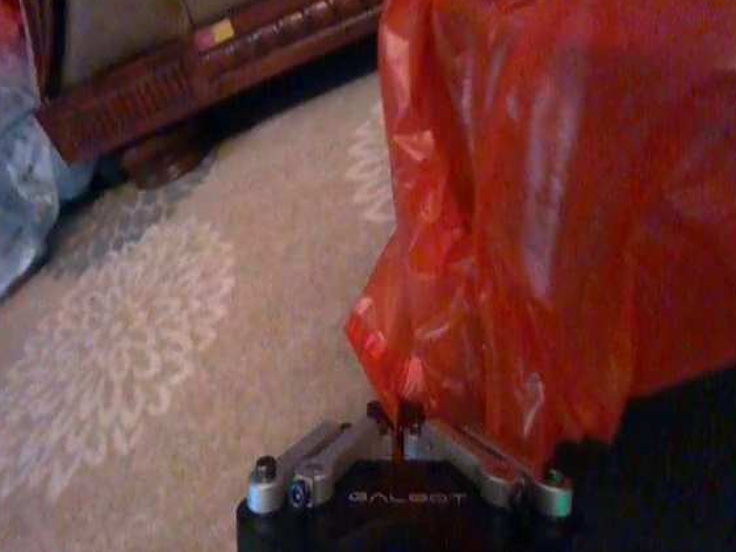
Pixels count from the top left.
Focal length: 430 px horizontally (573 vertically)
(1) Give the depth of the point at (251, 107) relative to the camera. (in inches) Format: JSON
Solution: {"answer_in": 33}
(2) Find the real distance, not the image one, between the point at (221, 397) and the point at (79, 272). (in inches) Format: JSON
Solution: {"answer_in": 15}
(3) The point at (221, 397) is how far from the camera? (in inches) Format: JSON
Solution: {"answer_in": 17}
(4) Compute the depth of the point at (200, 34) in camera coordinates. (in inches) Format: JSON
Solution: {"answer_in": 25}
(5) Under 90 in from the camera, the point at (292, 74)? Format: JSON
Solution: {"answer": true}
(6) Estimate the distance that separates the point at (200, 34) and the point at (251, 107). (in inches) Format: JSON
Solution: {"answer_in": 8}
